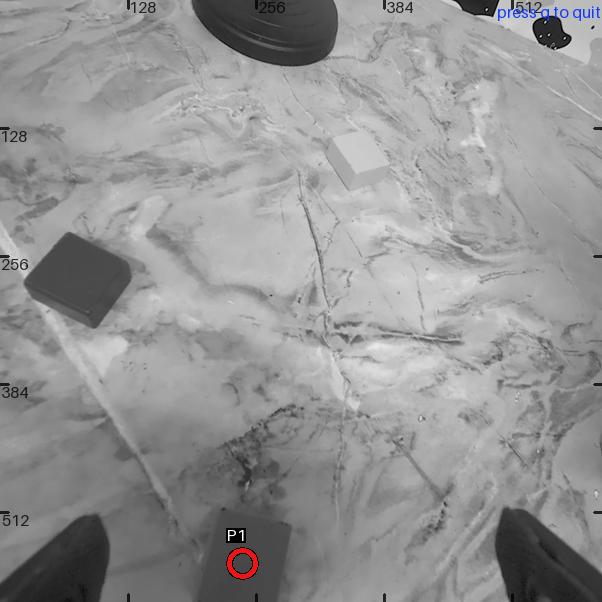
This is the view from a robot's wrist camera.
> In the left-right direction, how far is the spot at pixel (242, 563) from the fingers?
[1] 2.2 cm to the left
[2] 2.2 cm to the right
1
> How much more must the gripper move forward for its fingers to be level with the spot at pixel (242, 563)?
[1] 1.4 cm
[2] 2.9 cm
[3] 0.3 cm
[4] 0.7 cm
2
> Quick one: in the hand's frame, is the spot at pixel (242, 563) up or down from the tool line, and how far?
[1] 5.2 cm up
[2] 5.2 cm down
2
